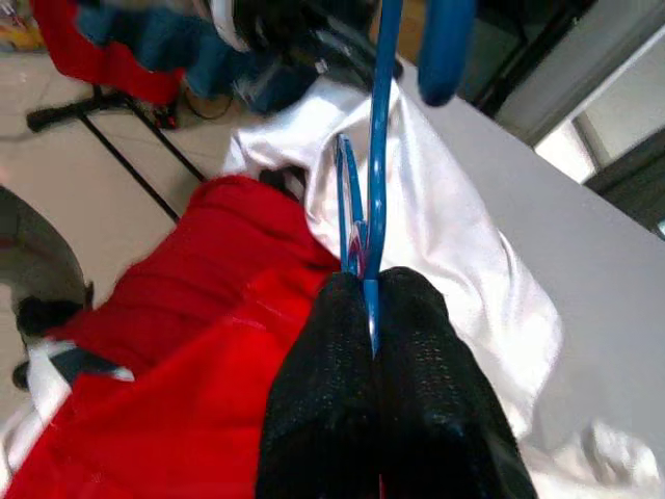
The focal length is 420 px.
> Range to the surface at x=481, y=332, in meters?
0.311m
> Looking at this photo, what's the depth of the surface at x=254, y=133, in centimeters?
32.2cm
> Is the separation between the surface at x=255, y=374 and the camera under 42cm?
yes
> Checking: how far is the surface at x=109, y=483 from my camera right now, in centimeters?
18.1cm
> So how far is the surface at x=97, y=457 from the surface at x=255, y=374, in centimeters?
7.4cm
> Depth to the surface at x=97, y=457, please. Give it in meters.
0.181m
